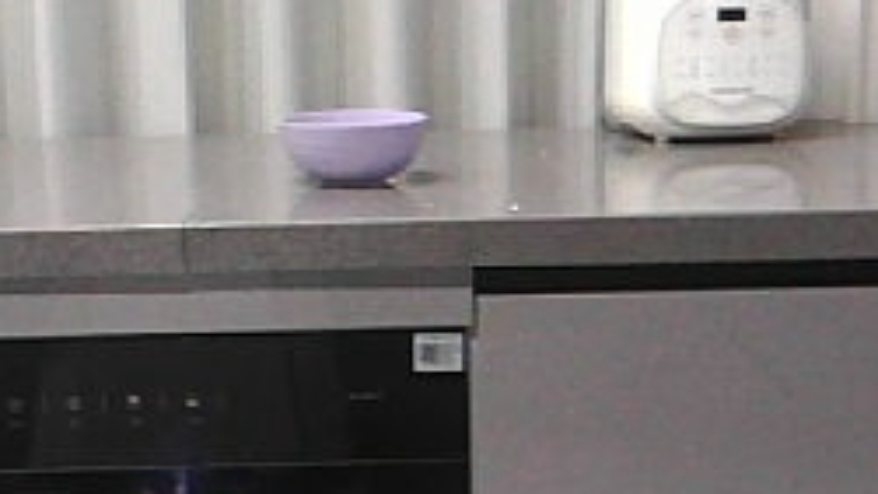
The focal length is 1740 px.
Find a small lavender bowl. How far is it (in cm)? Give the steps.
Location: (348, 145)
Edges: (288, 147), (418, 147)
Span in pixels = 418 − 288 = 130 px
Actual span ≈ 11.3 cm
Distance = focal length × actual span ÷ span in pixels = 1740 × 11.3 ÷ 130 = 151.2 cm
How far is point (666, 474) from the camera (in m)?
1.406
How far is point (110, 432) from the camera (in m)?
1.394
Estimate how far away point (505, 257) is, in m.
1.356
